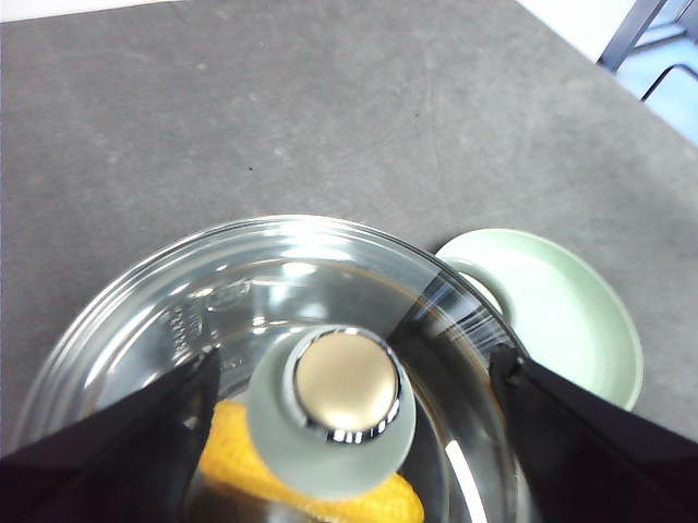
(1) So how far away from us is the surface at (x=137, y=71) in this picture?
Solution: About 54.0 cm from the camera.
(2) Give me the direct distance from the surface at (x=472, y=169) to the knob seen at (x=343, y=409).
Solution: About 44.8 cm apart.
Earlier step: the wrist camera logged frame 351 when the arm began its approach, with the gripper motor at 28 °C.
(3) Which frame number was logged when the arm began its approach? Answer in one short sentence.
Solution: The arm began its approach at frame 351.
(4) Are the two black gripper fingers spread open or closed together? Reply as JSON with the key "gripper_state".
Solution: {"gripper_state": "open"}
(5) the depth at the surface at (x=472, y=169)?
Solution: It's 57.3 cm away.
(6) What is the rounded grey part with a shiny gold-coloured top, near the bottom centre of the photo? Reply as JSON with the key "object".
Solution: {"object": "lid knob"}
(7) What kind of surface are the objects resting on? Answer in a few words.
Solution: A dark grey tabletop
